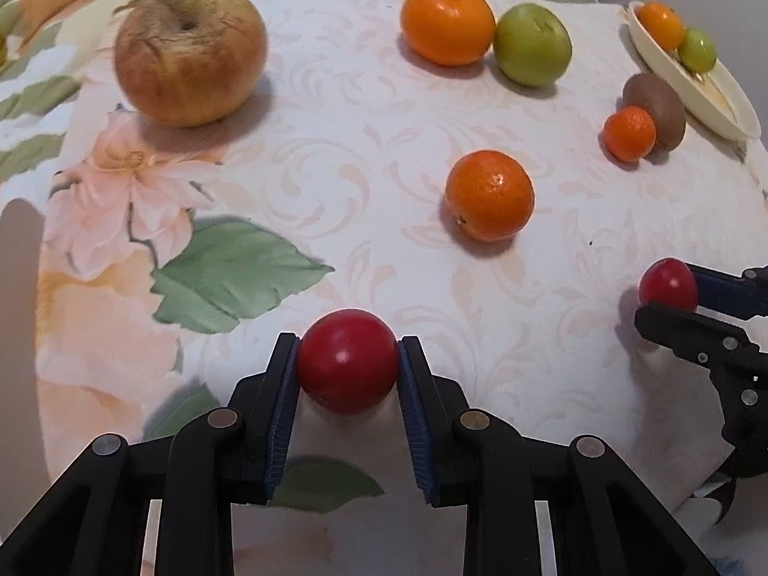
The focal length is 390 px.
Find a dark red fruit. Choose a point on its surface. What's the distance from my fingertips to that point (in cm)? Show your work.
Where the fingertips would meet: at (349, 348), depth ≈ 13.1 cm
Dark red fruit: at (346, 357), depth ≈ 10.4 cm
Forward = object depth - fingertip depth = 10.4 - 13.1 = -2.7 cm
Right of the fingertips ≈ -0.1 cm
Down from the fingertips ≈ -0.4 cm
Distance = sqrt(forward^2 + right^2 + down^2) = sqrt((-2.7)^2 + (-0.1)^2 + (-0.4)^2) = 2.7 cm
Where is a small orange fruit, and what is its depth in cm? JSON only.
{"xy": [491, 197], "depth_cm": 13.7}
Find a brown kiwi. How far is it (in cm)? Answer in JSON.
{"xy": [646, 91], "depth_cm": 18.9}
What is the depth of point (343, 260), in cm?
15.3
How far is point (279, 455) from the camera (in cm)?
7.6
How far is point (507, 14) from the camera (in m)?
0.19
